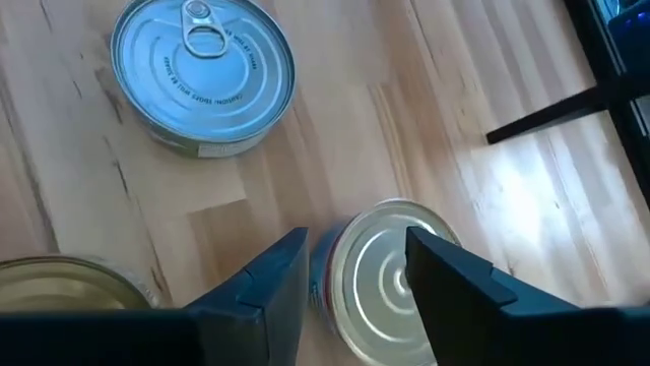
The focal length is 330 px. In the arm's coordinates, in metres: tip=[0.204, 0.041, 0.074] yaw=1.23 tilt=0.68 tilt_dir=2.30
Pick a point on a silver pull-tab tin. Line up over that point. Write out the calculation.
Silver pull-tab tin: pixel (203, 70)
Spot straight below the gripper: (292, 249)
Gap right in the image: about -0.057 m
Gap up in the image: about 0.085 m
Image right, in the arm's axes = (cos(yaw), sin(yaw)) = (cos(1.23), sin(1.23)) = (0.334, 0.942)
Image up, in the arm's axes = (-sin(yaw), cos(yaw)) = (-0.942, 0.334)
Move = gap right * image right + gap up * image up = -0.057 * (0.334, 0.942) + 0.085 * (-0.942, 0.334) = (-0.099, -0.025) m
Target = tip + move = (0.204, 0.041) + (-0.099, -0.025) = (0.105, 0.016) m
Distance to move = sqrt((-0.099)^2 + (-0.025)^2) = 0.102 m
Lined up already (within 0.02 m)? 0.102 >= 0.02, so no
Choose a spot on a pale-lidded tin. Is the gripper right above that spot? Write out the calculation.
Pale-lidded tin: pixel (381, 280)
Spot straight below the gripper: (292, 249)
Gap right in the image: about 0.034 m
Gap up in the image: about -0.015 m
Image right, in the arm's axes = (cos(yaw), sin(yaw)) = (cos(1.23), sin(1.23)) = (0.334, 0.942)
Image up, in the arm's axes = (-sin(yaw), cos(yaw)) = (-0.942, 0.334)
Move = gap right * image right + gap up * image up = 0.034 * (0.334, 0.942) + (-0.015) * (-0.942, 0.334) = (0.025, 0.027) m
Target = tip + move = (0.204, 0.041) + (0.025, 0.027) = (0.229, 0.068) m
Distance to move = sqrt(0.025^2 + 0.027^2) = 0.037 m
Lined up (within 0.02 m)? 0.037 >= 0.02, so no
